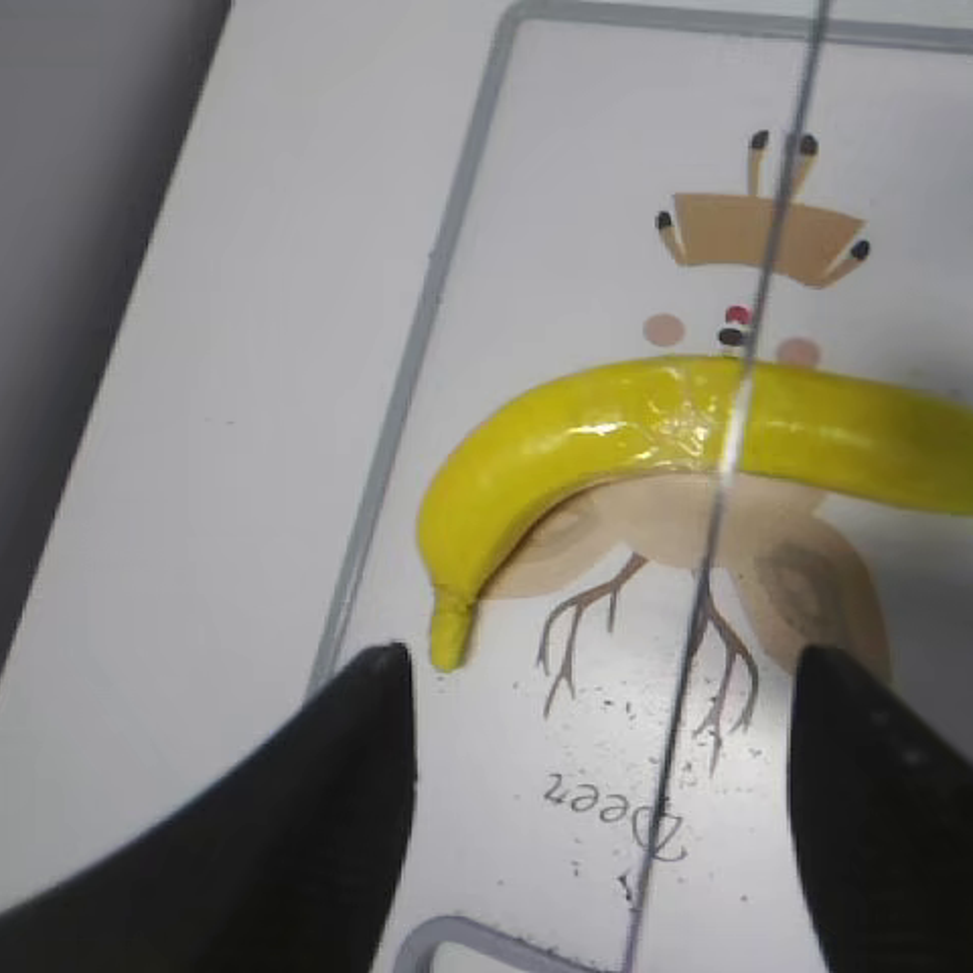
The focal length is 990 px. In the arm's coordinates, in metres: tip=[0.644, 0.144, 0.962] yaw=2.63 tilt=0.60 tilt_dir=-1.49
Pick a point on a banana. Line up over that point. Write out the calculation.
Banana: at (858, 436)
Where the gripper would land: (815, 651)
Offset right in the picture ~ 0.016 m
Offset up in the picture ~ 0.058 m
Picture right, in the arm's axes = (cos(yaw), sin(yaw)) = (cos(2.63), sin(2.63)) = (-0.872, 0.490)
Picture up, in the arm's axes = (-sin(yaw), cos(yaw)) = (-0.490, -0.872)
Move = offset right * picture right + offset up * picture up = 0.016 * (-0.872, 0.490) + 0.058 * (-0.490, -0.872) = (-0.042, -0.043) m
Goal = tip + move = (0.644, 0.144) + (-0.042, -0.043) = (0.602, 0.101) m
Distance to move = sqrt((-0.042)**2 + (-0.043)**2) = 0.060 m
Lined up before the move (within 0.02 m)? 0.060 >= 0.02, so no
